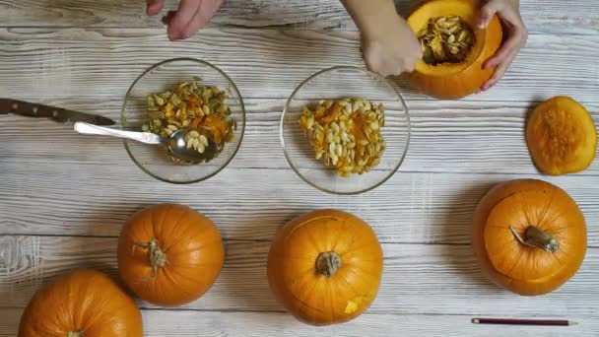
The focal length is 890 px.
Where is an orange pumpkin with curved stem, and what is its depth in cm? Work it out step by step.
Position in the image: (529, 236)
Opposite edges: (490, 191), (566, 280)
Span in pixels = sqrt((566 - 490)**2 + (280 - 191)**2) = 117 px
Real span ~ 16.5 cm
Distance = focal length * real span / span in pixels = 890 * 16.5 / 117 = 125.5 cm
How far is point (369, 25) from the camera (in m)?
1.15
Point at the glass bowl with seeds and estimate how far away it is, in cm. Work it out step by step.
Position in the image: (345, 130)
Opposite edges: (281, 139), (409, 122)
Span in pixels = sqrt((409 - 281)**2 + (139 - 122)**2) = 129 px
Real span ~ 19.0 cm
Distance = focal length * real span / span in pixels = 890 * 19.0 / 129 = 131.1 cm
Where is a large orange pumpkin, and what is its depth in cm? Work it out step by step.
Position in the image: (325, 267)
Opposite edges: (282, 303), (371, 229)
Span in pixels = sqrt((371 - 282)**2 + (303 - 229)**2) = 116 px
Real span ~ 16.1 cm
Distance = focal length * real span / span in pixels = 890 * 16.1 / 116 = 123.5 cm
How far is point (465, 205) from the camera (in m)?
1.33
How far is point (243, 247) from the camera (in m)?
1.33
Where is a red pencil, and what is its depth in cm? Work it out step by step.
Position in the image: (522, 321)
Opposite edges: (472, 320), (574, 323)
Span in pixels = sqrt((574 - 472)**2 + (323 - 320)**2) = 102 px
Real span ~ 15.3 cm
Distance = focal length * real span / span in pixels = 890 * 15.3 / 102 = 133.5 cm
